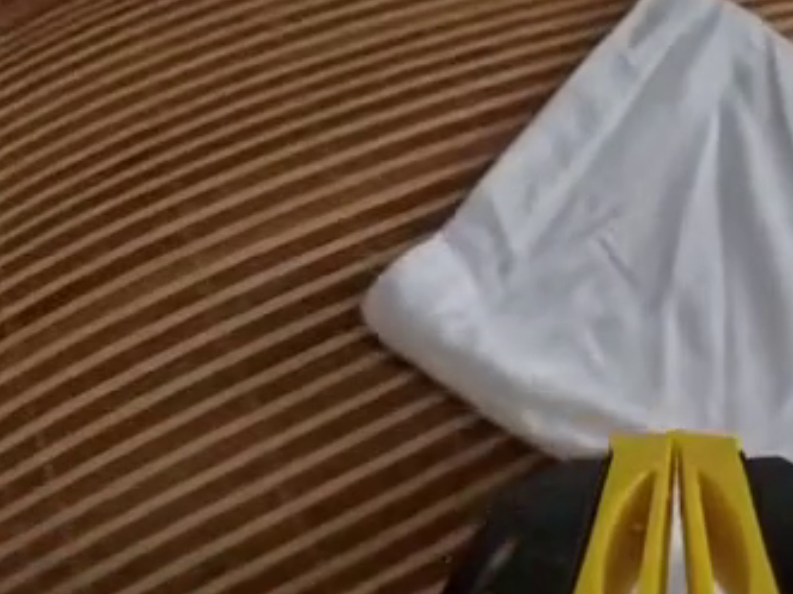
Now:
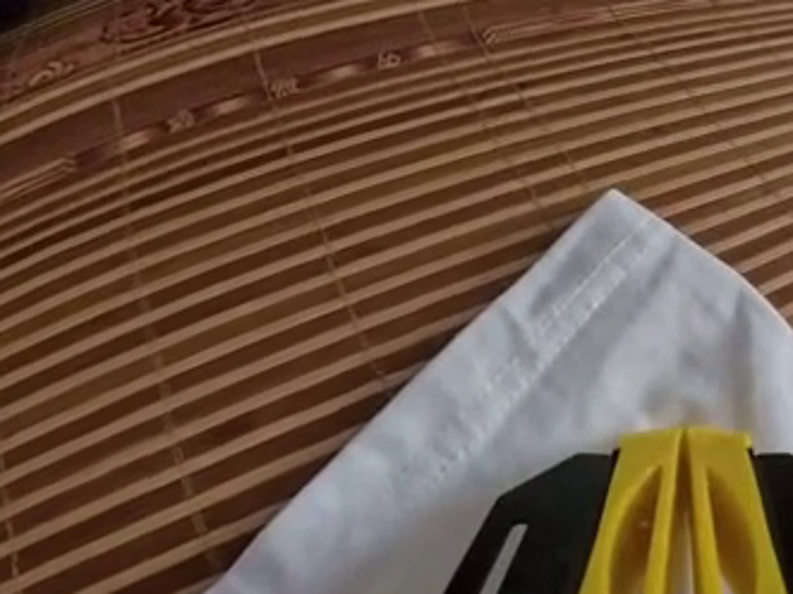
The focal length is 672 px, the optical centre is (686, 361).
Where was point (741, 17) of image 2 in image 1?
out of view
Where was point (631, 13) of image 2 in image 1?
out of view
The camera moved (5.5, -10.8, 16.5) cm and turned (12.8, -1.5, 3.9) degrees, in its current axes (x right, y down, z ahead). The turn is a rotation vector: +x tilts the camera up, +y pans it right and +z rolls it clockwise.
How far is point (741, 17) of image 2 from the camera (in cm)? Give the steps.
Same point in image 1: out of view, so can't triangulate
Estimated depth ≈ 44.5 cm
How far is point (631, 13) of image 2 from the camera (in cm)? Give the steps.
Same point in image 1: out of view, so can't triangulate
Estimated depth ≈ 41.5 cm
